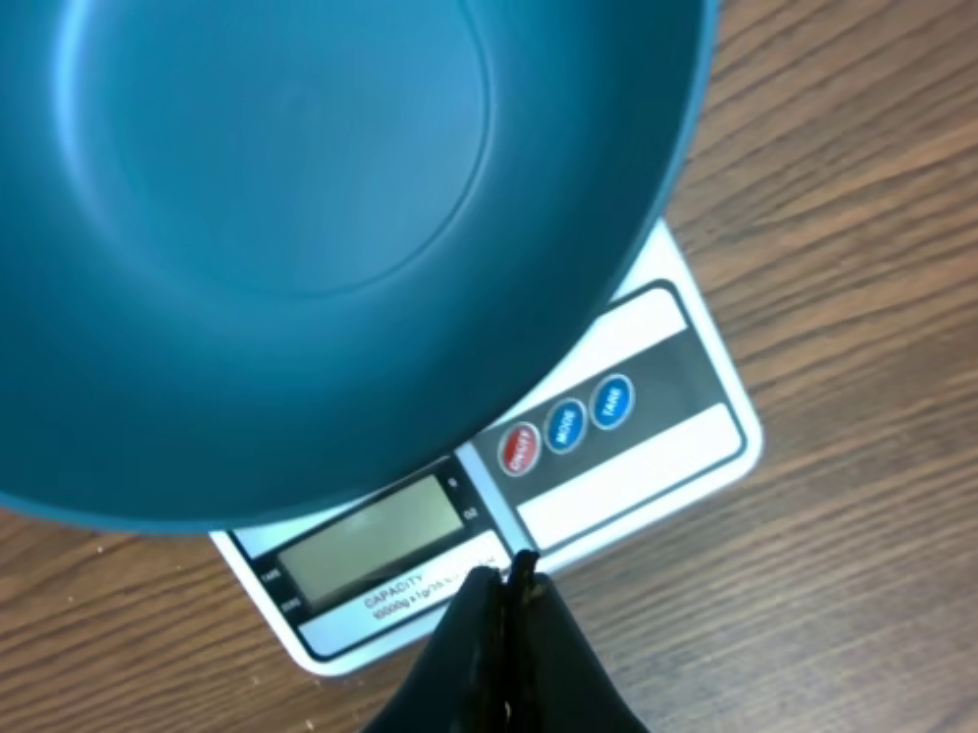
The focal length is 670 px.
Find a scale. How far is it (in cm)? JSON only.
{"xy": [630, 436], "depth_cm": 18.4}
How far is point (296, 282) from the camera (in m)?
0.163
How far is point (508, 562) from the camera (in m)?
0.190
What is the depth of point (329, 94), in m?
0.160
